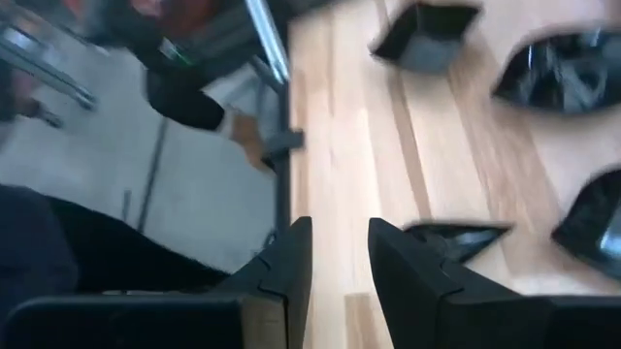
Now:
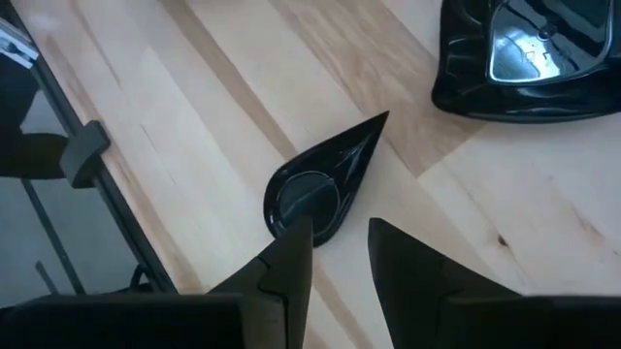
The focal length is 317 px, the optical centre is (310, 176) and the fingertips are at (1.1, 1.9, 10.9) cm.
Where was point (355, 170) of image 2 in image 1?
[472, 248]
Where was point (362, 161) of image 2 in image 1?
[477, 247]
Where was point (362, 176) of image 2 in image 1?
[472, 256]
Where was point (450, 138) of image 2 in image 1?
[551, 266]
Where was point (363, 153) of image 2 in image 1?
[482, 241]
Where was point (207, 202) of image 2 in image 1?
[347, 216]
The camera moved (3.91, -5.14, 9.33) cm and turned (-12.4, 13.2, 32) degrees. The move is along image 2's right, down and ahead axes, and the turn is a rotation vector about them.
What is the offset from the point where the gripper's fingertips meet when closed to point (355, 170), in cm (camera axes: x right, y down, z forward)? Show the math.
Same point in image 1: (472, 248)
Lens distortion: small
Corrected for the turn = (472, 248) rotated by (12.4, -13.2, -32) degrees = (386, 109)
Parallax in y = 109 − 170 = -61 px
Pixels from centre = 109 − 176 = -67 px
Depth = (focal length × move down − pixels from centre × move ahead) / parallax = (317 × (-5.14) − (-67) × 9.33) / (-61) = (-1629.38 − (-625.11)) / (-61) = -1004.27 / (-61) = 16.5 cm
Right of the camera = (x − centre x) × depth / focal length = (355 − 310) × 16.5 / 317 = 2.3 cm
Down from the camera = (y − centre y) × depth / focal length = (170 − 176) × 16.5 / 317 = -0.3 cm
From the fingertips = (right, down, depth) − fingertips = (2.3, -0.3, 16.5) − (1.1, 1.9, 10.9) = (1.2, -2.2, 5.6) cm
Is that point where the fingertips would close? no
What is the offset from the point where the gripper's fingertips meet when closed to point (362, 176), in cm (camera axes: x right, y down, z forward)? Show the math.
Same point in image 1: (472, 256)
Lens distortion: small
Corrected for the turn = (472, 256) rotated by (12.4, -13.2, -32) degrees = (389, 116)
Parallax in y = 116 − 176 = -60 px
Pixels from centre = 116 − 176 = -60 px
Depth = (focal length × move down − pixels from centre × move ahead) / parallax = (317 × (-5.14) − (-60) × 9.33) / (-60) = (-1629.38 − (-559.8)) / (-60) = -1069.58 / (-60) = 17.8 cm
Right of the camera = (x − centre x) × depth / focal length = (362 − 310) × 17.8 / 317 = 2.9 cm
Down from the camera = (y − centre y) × depth / focal length = (176 − 176) × 17.8 / 317 = 0.0 cm
From the fingertips = (right, down, depth) − fingertips = (2.9, 0.0, 17.8) − (1.1, 1.9, 10.9) = (1.8, -1.9, 6.9) cm
Is that point where the fingertips would close? no
